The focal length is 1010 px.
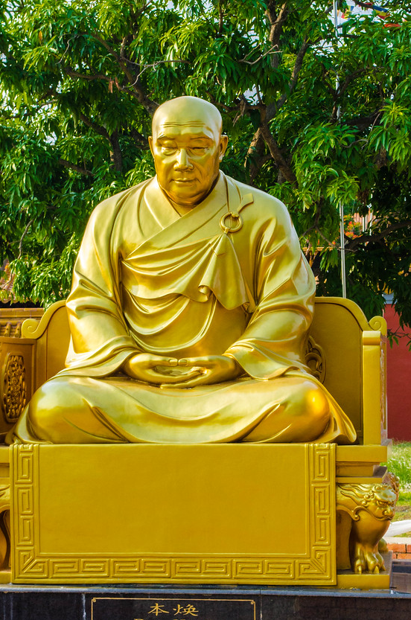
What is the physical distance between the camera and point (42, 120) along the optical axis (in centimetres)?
866

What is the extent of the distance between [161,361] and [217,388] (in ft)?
0.92

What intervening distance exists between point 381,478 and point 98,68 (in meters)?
5.21

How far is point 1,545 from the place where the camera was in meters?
3.87

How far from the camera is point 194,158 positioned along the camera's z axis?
417cm

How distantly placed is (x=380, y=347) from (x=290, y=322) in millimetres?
408

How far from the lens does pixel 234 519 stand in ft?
12.1

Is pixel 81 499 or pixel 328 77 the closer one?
pixel 81 499

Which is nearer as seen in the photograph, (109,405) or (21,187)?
(109,405)

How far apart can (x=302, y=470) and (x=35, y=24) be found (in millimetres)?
5082

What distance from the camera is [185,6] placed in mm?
7126

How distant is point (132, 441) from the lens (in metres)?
3.75

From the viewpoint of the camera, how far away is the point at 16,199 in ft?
26.5

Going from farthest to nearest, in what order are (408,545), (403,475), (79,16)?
(403,475), (79,16), (408,545)

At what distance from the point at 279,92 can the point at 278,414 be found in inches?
167

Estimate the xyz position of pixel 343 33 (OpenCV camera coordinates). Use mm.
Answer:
(1093, -2185, 7885)

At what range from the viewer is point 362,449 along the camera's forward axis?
3.68m

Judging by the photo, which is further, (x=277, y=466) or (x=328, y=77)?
(x=328, y=77)

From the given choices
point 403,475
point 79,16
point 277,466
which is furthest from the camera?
point 403,475

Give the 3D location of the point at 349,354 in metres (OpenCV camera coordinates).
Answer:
(0.63, 0.19, 4.40)

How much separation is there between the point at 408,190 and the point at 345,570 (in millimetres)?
5217

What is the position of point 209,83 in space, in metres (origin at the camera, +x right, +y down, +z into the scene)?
(0.03, -1.59, 6.99)

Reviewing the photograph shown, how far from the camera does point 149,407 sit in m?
3.79
